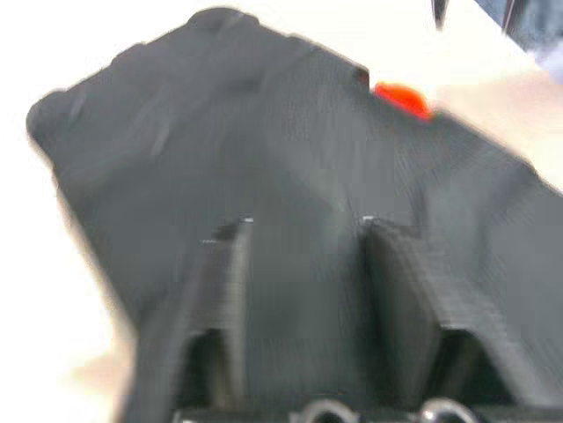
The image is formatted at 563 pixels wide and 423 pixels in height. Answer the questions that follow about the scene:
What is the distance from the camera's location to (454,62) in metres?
0.212

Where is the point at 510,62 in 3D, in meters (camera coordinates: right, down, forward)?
(0.143, -0.094, 0.216)

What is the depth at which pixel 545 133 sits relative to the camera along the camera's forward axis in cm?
16.7

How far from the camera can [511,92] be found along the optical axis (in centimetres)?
19.4

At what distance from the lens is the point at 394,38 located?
22.7cm

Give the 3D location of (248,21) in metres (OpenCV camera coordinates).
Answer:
(-0.024, -0.137, 0.248)

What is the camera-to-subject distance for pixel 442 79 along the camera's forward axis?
0.640ft

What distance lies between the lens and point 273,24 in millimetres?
236

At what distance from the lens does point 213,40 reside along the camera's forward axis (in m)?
0.242

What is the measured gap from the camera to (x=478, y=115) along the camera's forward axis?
17.3cm

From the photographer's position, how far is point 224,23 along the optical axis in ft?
0.822
